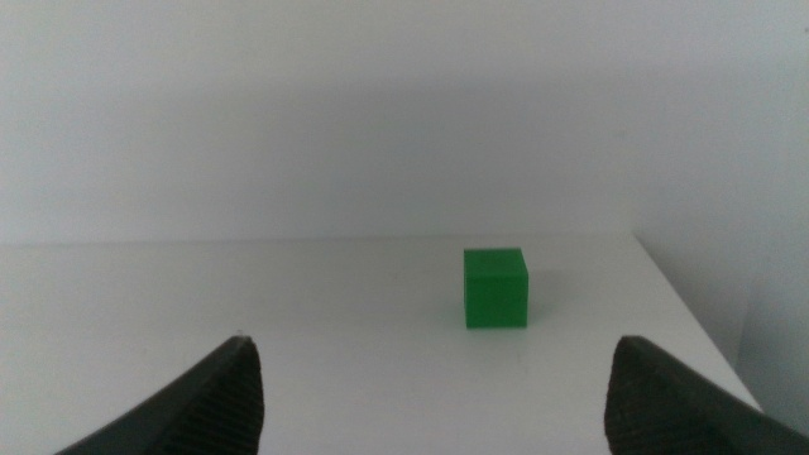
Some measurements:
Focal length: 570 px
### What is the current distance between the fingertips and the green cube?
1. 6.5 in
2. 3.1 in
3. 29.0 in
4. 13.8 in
4

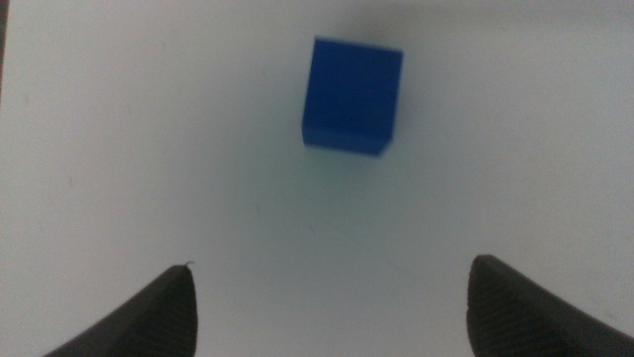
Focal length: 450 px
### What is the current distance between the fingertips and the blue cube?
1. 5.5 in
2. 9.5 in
1

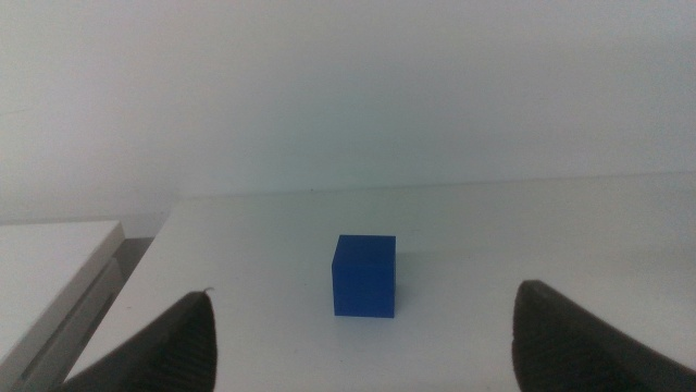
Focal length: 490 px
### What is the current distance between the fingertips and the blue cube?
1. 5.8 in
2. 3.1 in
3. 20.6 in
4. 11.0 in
4

